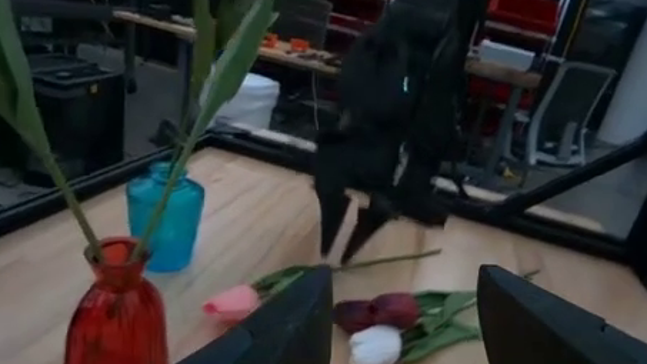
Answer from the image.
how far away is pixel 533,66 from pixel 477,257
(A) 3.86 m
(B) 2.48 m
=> (B) 2.48 m
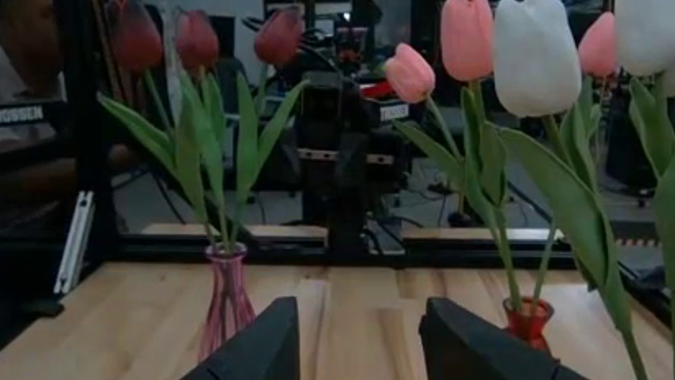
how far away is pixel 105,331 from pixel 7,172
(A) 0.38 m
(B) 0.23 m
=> (A) 0.38 m
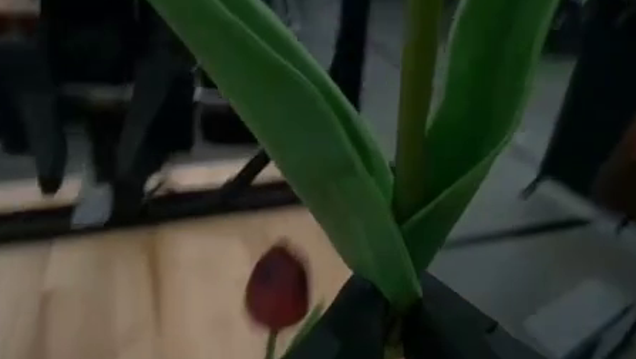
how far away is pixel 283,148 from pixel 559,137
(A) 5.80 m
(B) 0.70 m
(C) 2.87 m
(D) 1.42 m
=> (C) 2.87 m
